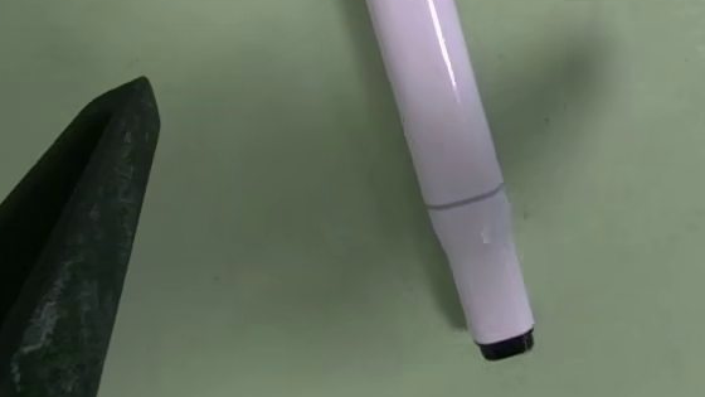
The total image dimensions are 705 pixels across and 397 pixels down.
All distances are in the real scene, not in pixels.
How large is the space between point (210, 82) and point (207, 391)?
0.235 feet

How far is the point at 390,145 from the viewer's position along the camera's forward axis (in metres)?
0.169

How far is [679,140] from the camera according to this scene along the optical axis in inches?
6.45

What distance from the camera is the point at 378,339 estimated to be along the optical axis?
18.4cm

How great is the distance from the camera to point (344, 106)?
0.547 ft

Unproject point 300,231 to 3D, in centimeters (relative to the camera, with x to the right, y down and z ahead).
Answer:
(-1.1, 0.7, 17.6)

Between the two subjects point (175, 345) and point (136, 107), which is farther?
point (175, 345)

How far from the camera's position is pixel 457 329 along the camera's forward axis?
0.181 m

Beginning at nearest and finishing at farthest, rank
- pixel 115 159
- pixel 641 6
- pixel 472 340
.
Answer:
pixel 115 159 → pixel 641 6 → pixel 472 340

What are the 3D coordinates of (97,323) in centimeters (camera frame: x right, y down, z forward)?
(-3.0, 1.5, 10.0)

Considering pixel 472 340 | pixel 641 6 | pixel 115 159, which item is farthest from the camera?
pixel 472 340

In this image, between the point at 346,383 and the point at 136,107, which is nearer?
the point at 136,107

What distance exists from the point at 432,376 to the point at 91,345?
0.103m

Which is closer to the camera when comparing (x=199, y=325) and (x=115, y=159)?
(x=115, y=159)

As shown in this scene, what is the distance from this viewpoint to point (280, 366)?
18.7 centimetres

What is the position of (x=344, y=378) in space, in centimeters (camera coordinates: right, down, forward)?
(-0.1, 4.0, 18.7)

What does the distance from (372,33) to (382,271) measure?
52 mm

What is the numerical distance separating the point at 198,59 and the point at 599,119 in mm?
83

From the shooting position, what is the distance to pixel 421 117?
155mm

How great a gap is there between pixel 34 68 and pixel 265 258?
6.2 centimetres

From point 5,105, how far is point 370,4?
0.080m

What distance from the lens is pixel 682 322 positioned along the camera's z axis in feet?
0.582

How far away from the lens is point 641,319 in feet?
0.583
